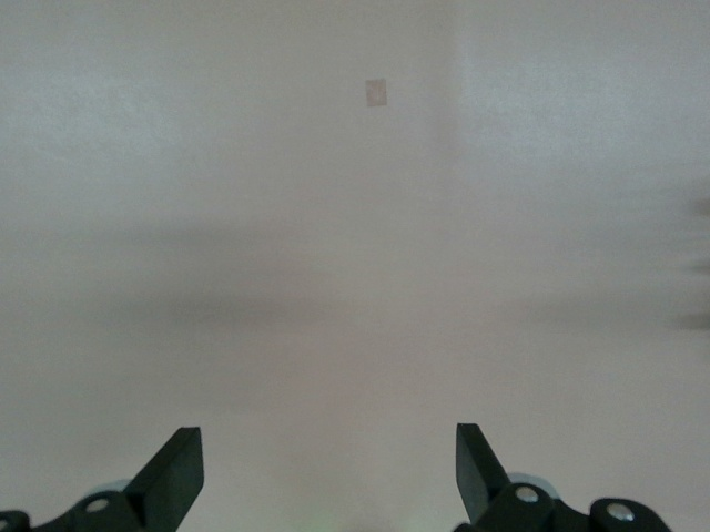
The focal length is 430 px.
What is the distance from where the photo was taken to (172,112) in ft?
1.693

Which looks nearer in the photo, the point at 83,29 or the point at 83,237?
the point at 83,29

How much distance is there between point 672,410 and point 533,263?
30.0 centimetres

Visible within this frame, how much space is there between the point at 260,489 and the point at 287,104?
0.544 m

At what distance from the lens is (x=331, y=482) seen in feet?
2.078

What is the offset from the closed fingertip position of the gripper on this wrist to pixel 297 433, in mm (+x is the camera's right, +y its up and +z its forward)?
(-77, -172, 451)

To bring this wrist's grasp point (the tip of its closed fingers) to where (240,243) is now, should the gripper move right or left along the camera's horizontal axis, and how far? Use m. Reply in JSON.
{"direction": "left", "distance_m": 0.142}

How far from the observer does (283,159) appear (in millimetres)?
527

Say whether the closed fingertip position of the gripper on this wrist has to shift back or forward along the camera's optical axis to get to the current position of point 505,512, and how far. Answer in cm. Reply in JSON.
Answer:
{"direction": "back", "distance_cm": 6.7}

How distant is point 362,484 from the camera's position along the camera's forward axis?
2.078 ft

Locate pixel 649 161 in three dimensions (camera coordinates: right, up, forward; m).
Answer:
(0.354, 0.134, 0.519)

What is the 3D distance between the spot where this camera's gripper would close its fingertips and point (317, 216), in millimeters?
402

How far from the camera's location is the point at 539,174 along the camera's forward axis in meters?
0.525

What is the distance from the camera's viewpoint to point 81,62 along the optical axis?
19.85 inches

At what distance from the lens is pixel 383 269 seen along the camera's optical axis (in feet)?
1.826

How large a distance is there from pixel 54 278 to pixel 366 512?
0.552m

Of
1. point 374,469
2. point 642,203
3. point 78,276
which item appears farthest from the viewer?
point 374,469

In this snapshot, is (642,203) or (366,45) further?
(642,203)

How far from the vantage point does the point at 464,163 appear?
524mm

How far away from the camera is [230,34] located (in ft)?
1.623

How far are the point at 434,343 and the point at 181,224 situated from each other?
1.197 ft

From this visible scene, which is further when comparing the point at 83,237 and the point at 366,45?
the point at 83,237

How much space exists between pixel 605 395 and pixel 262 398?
47.7 centimetres

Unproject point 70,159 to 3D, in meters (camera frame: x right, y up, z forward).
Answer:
(-0.359, 0.139, 0.531)

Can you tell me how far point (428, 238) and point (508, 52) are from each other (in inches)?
9.22

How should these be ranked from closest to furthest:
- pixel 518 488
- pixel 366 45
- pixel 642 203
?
pixel 518 488 < pixel 366 45 < pixel 642 203

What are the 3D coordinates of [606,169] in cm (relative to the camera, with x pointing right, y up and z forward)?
(30.3, 12.5, 52.2)
